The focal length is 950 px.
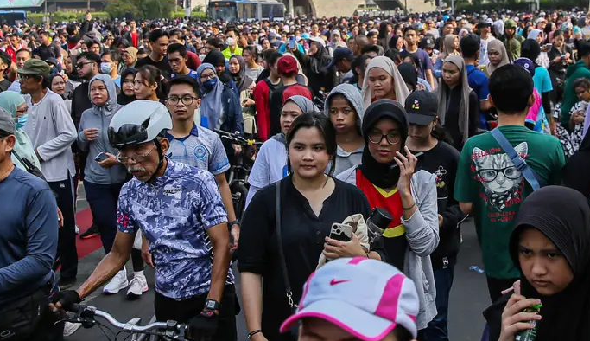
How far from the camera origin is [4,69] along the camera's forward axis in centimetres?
1114

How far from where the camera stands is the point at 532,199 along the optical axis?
2936mm

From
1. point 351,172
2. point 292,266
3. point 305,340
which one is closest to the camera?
point 305,340

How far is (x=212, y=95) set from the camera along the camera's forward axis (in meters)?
9.64

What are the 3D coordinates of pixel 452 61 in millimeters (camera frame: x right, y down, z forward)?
(1465, -1008, 8947)

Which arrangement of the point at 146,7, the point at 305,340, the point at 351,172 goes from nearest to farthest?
the point at 305,340 < the point at 351,172 < the point at 146,7

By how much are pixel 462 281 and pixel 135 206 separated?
442 centimetres

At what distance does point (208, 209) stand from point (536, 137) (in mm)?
1907

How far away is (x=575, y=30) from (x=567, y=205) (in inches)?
805

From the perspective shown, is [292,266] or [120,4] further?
[120,4]

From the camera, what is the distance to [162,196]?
14.5ft

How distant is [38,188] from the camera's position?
434 cm

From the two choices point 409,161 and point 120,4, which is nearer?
point 409,161

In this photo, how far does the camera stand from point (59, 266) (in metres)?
8.77

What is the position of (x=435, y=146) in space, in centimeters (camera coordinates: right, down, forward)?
(82, -14, 557)

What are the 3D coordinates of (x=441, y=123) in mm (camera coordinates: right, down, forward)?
(1393, -445, 9074)

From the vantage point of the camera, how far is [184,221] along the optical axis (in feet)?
14.5

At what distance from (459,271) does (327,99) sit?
357cm

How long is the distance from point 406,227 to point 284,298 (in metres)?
0.82

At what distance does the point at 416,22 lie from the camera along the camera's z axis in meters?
37.7

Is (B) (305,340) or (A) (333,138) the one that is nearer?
(B) (305,340)

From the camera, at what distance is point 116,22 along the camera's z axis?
48323 millimetres

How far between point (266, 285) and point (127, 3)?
68269 mm
